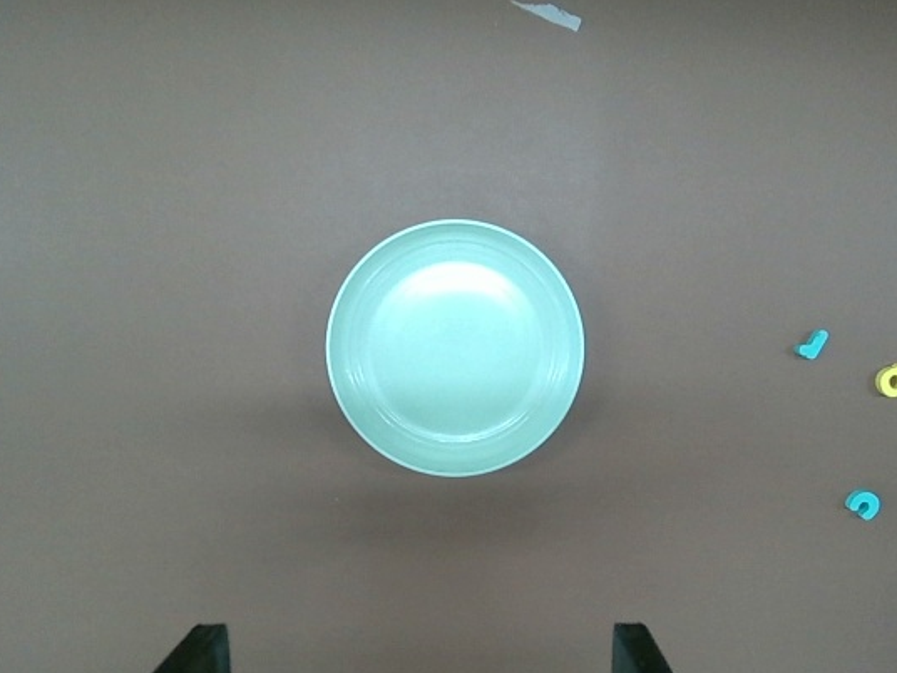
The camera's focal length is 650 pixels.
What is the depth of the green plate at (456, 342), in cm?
49.7
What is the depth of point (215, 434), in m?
0.530
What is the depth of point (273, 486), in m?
0.537
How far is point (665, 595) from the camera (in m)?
0.557
